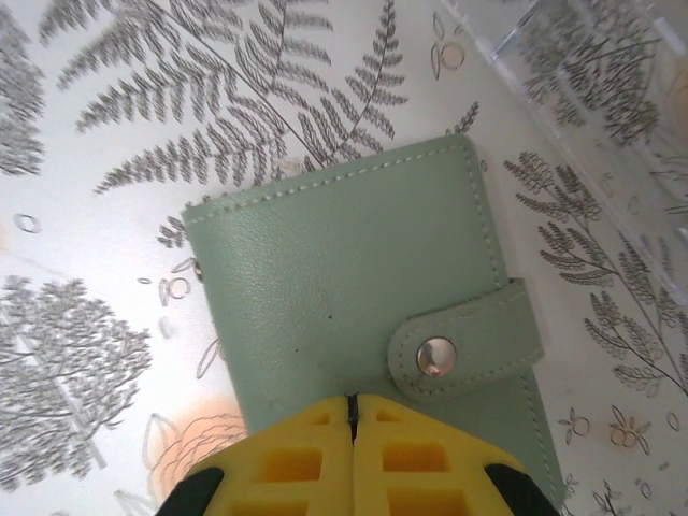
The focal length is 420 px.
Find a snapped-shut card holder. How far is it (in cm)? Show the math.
Position in the image: (344, 280)
Endpoints: (236, 392), (532, 310)
Apparent span = √((532 − 236)² + (392 − 310)²) = 307 px
Real span ≈ 8.1 cm
Distance = focal length × real span ÷ apparent span = 420 × 8.1 ÷ 307 = 11.1 cm
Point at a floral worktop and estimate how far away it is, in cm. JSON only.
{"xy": [86, 161], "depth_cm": 11.7}
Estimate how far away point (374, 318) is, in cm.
10.6
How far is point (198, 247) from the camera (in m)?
0.108
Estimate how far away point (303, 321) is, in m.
0.105
